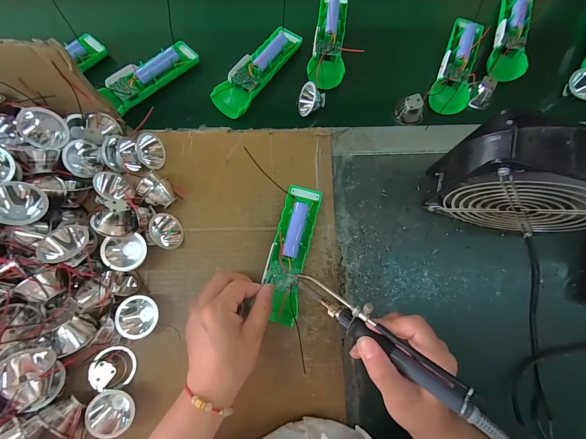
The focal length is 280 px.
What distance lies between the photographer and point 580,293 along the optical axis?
0.33 metres

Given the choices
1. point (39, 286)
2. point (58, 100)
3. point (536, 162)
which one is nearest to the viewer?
point (536, 162)

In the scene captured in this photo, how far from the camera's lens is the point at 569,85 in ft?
1.15

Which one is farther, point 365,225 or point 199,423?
point 365,225

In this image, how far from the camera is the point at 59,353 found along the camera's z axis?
0.26m

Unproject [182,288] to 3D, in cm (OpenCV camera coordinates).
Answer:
(-13.3, 8.3, 33.4)

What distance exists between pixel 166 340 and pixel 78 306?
96mm

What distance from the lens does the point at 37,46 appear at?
0.25m

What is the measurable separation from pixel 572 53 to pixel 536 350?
0.40 m

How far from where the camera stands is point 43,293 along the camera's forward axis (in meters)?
0.26

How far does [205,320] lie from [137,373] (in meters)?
0.14

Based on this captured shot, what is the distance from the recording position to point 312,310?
328 mm

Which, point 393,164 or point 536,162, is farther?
point 393,164

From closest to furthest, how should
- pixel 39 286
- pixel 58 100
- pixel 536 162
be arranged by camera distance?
1. pixel 536 162
2. pixel 39 286
3. pixel 58 100

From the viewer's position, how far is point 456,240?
1.145 ft

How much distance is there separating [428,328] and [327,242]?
5.83 inches

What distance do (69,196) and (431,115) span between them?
0.46m

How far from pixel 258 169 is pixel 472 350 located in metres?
0.34

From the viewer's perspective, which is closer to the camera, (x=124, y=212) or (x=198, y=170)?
(x=124, y=212)

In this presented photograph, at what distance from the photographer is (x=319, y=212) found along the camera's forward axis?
1.146 feet

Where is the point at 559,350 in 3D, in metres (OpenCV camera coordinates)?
(0.304, 0.149, 0.315)

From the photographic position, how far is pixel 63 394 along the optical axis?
0.28m

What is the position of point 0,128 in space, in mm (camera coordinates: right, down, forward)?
(-303, -95, 287)
